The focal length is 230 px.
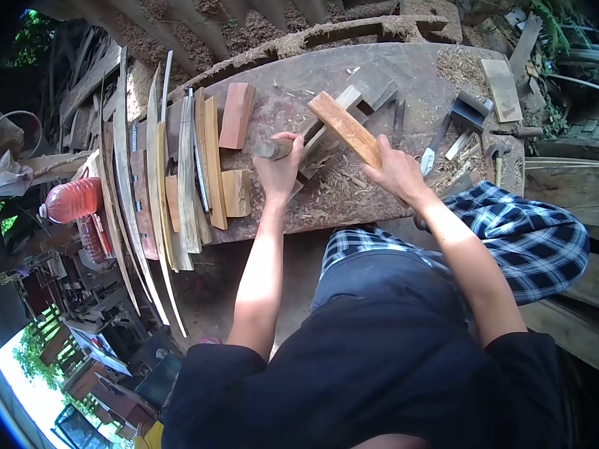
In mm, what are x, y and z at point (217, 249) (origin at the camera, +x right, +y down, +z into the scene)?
(-549, 167, 1463)

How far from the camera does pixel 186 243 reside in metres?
0.643

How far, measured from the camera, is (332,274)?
39.8 cm

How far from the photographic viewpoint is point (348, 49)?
1.518ft

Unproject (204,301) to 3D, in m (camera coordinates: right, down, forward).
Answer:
(-0.744, 0.597, 1.617)

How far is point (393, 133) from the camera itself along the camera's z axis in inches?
19.78

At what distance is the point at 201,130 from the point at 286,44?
0.356 m

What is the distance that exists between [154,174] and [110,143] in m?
0.328

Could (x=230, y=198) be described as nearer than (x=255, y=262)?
No

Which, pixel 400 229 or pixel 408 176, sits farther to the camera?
pixel 400 229

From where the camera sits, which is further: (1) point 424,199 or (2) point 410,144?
(2) point 410,144

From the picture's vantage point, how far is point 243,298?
0.344 meters

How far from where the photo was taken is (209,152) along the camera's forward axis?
1.890 ft

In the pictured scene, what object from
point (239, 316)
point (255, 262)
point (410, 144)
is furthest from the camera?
point (410, 144)

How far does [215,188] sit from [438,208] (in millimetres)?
539

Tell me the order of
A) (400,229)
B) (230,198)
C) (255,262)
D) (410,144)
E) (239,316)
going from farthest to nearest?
1. (400,229)
2. (230,198)
3. (410,144)
4. (255,262)
5. (239,316)

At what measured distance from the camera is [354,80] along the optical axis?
46.6 centimetres

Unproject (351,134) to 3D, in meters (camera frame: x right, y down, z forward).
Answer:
(0.100, -0.174, 0.412)

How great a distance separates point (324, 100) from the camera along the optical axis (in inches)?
16.29

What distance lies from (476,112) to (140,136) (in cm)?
105.1

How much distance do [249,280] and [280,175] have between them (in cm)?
17.5

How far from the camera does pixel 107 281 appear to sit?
4.416 feet

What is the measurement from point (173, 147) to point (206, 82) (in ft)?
0.830
